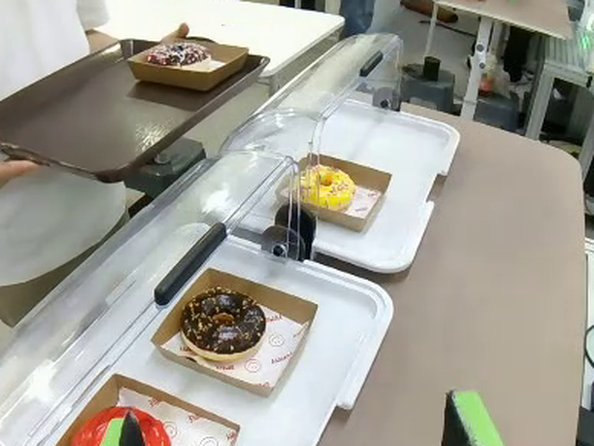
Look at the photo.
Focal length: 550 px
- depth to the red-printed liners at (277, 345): 0.583 metres.
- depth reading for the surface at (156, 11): 1.584 metres.
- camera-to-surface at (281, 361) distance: 0.570 metres.
